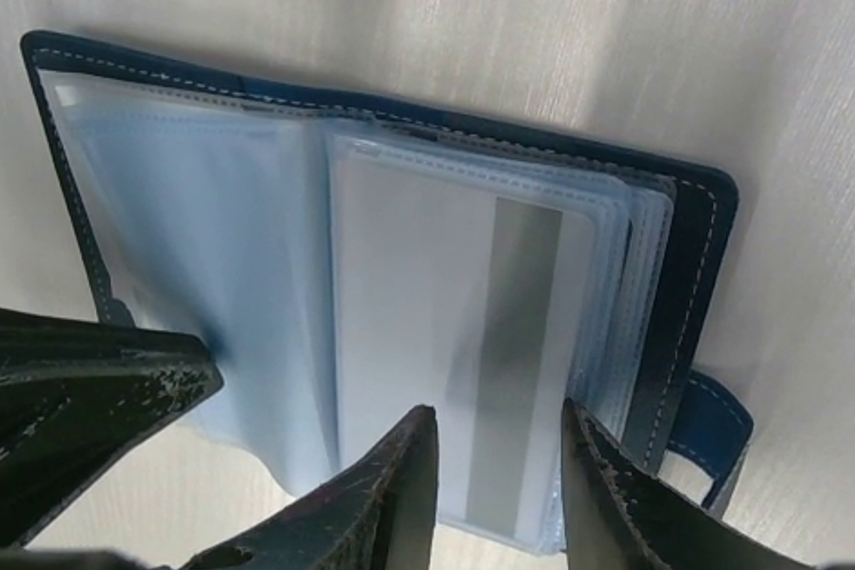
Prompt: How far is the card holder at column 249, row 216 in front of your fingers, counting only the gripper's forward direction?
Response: 0.041 m

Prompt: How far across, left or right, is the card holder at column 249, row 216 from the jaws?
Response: 0.057 m to the left

